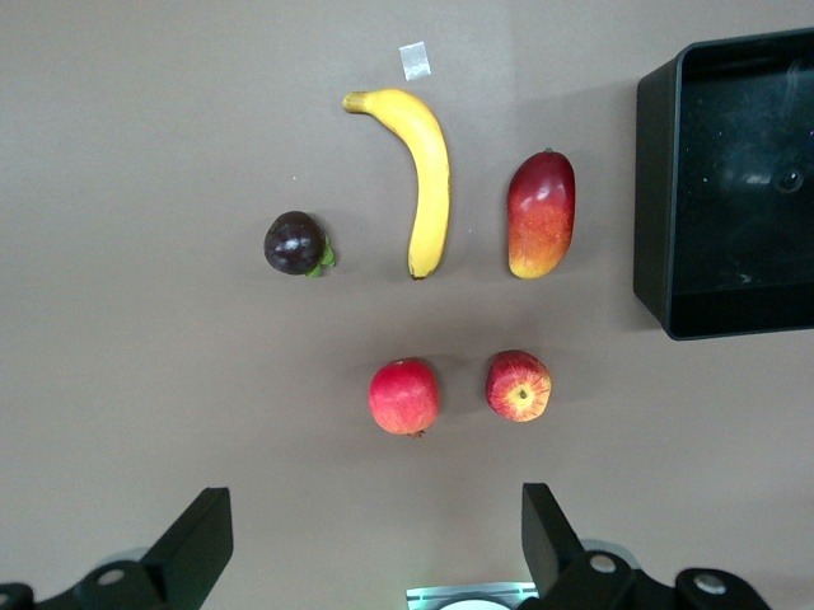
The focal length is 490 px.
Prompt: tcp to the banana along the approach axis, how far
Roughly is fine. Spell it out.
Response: thirty centimetres

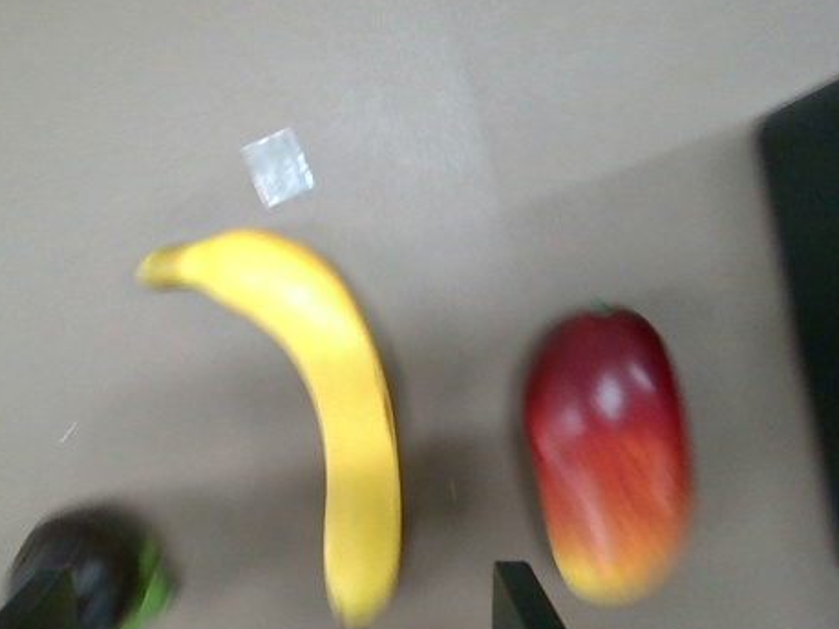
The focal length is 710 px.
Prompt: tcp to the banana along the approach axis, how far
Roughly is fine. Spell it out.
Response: thirteen centimetres

